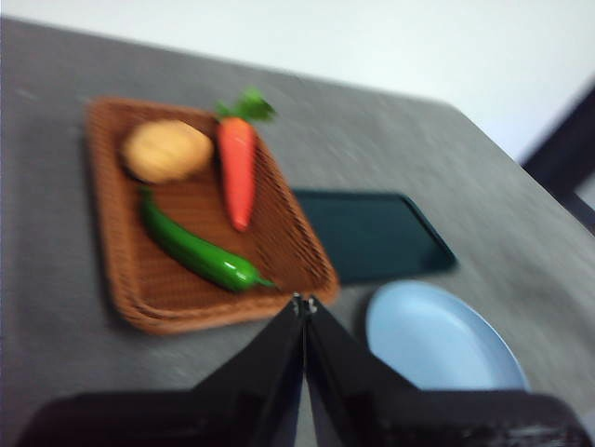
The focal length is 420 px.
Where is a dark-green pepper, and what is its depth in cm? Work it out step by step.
Pixel: (196, 251)
Opposite edges: (140, 208), (249, 288)
Apparent size = √((249 − 140)² + (288 − 208)²) = 135 px
True size ≈ 13.2 cm
Depth = focal length × true size ÷ apparent size = 420 × 13.2 ÷ 135 = 41.1 cm
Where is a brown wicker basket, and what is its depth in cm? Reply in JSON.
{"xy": [116, 270], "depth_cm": 31.0}
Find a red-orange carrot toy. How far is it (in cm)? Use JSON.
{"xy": [237, 170], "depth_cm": 47.6}
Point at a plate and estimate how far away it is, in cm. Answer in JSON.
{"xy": [437, 339], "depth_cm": 49.4}
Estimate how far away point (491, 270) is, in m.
0.655
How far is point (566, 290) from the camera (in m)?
0.711
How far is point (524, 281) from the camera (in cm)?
67.4
